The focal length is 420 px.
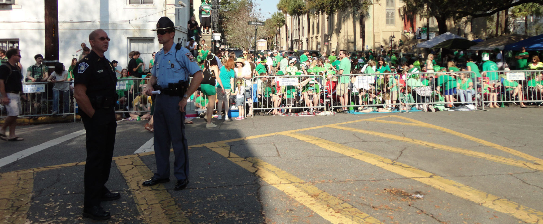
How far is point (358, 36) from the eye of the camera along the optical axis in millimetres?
52312

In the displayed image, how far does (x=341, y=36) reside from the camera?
53.8 m

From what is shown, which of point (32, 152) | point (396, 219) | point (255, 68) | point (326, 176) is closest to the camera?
point (396, 219)

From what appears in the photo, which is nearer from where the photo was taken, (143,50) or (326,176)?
(326,176)

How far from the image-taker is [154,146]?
512 centimetres

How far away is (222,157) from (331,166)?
1.76m

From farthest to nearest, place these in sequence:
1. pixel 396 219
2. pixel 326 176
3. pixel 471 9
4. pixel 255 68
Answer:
pixel 471 9
pixel 255 68
pixel 326 176
pixel 396 219

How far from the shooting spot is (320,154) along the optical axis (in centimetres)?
675

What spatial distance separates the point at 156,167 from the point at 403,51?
48.2 m

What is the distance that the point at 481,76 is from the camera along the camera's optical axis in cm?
1282

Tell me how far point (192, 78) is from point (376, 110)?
28.3 feet

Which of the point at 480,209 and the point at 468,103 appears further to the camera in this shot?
the point at 468,103

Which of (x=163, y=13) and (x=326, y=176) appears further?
(x=163, y=13)

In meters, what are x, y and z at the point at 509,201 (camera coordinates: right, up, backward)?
(2.64, -0.98, -4.60)

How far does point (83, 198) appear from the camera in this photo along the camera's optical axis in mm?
4695

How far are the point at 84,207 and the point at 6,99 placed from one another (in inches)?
208

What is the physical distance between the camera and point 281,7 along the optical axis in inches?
2975

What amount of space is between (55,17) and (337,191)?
10273 mm

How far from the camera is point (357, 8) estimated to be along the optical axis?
1934 inches

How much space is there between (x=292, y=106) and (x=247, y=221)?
8398 millimetres

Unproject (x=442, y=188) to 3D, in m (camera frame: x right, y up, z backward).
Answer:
(2.04, -0.91, -4.95)

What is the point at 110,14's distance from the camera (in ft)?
58.1

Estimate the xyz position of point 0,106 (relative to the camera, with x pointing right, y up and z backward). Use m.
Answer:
(-7.33, 0.14, -11.25)
